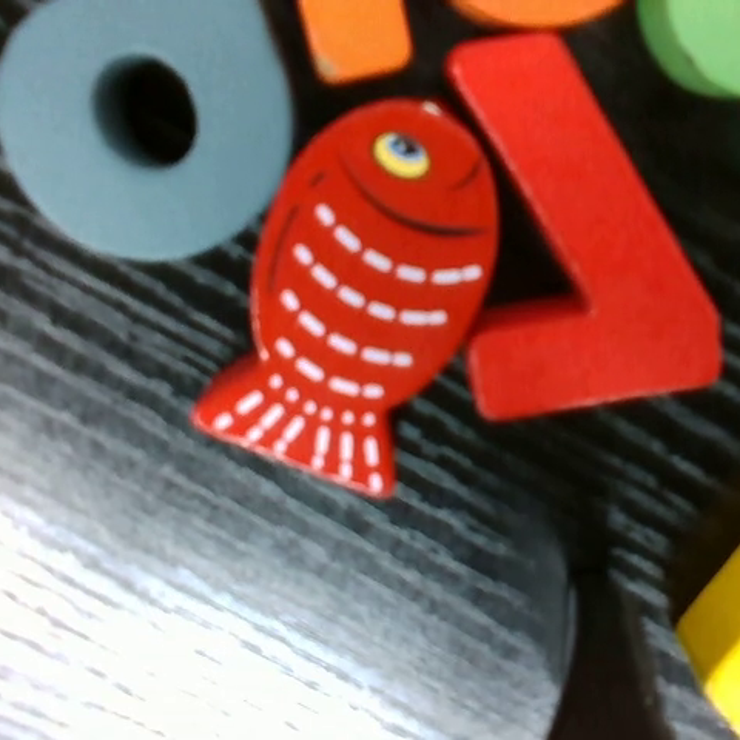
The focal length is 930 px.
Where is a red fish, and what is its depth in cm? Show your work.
Pixel: (359, 295)
Opposite edges: (295, 464), (435, 105)
Span in the image = √((435 - 295)² + (464 - 105)²) = 385 px
Actual span ≈ 4.0 cm
Distance from the camera = focal length · actual span / span in the image = 930 · 4.0 / 385 = 9.7 cm
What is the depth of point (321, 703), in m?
0.124
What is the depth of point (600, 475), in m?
0.115
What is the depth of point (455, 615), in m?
0.120
